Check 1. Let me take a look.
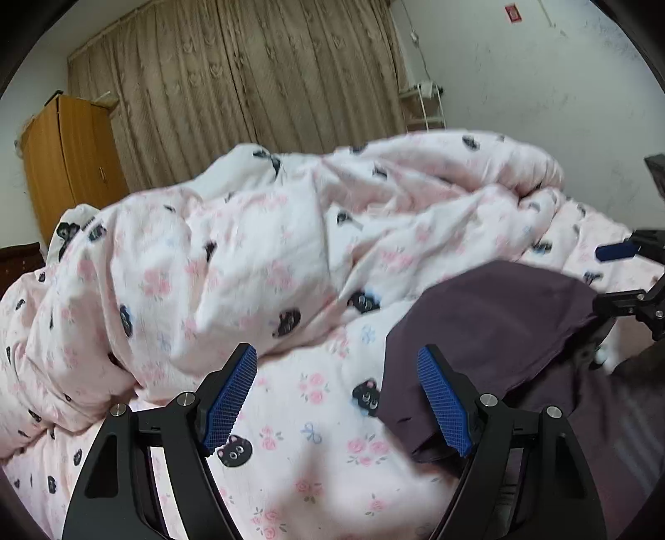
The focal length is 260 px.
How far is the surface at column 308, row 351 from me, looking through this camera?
around 227 mm

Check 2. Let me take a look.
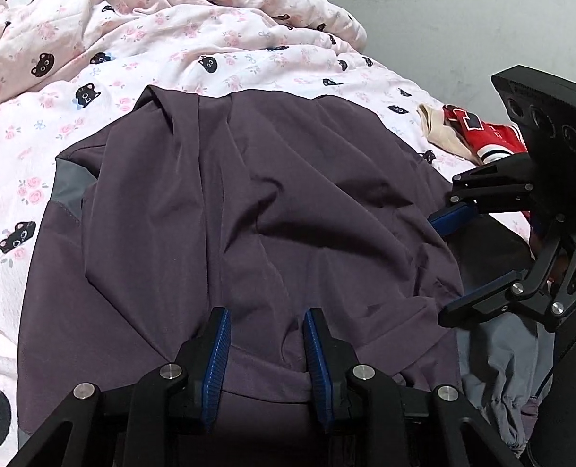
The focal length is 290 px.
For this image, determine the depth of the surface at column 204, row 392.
around 66 mm

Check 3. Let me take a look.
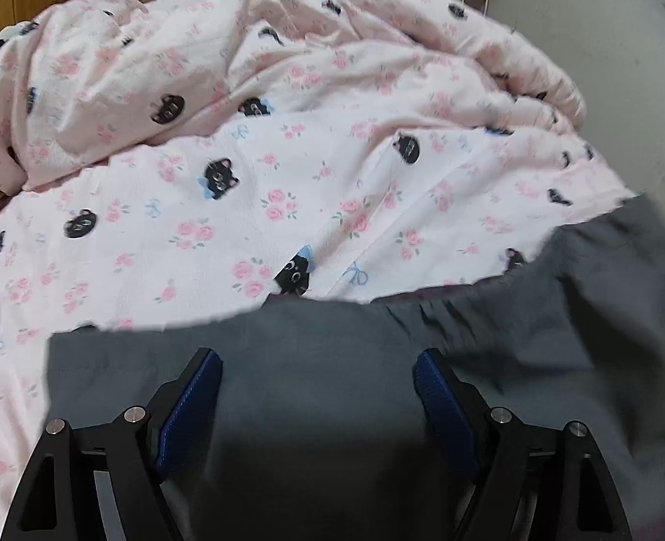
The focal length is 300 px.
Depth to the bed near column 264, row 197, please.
around 206 mm

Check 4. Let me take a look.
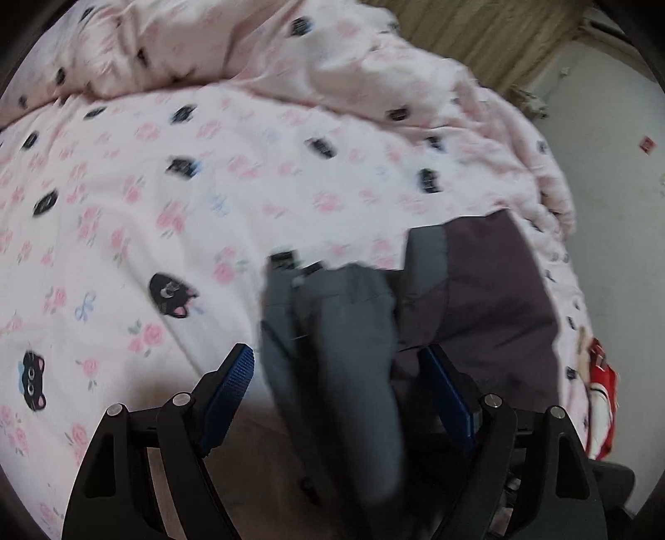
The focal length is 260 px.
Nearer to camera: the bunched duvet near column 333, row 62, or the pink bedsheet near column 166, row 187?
the pink bedsheet

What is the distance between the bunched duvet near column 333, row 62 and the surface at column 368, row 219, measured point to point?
around 183 mm

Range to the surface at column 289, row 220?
around 170 mm

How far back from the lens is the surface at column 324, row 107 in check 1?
around 1528 mm

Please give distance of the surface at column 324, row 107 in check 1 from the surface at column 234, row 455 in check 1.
around 1947 mm

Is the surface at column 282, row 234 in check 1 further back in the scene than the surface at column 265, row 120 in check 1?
no

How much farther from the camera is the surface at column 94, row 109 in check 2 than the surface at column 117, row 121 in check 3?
31 mm

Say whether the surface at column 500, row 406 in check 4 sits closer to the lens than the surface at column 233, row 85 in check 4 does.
yes

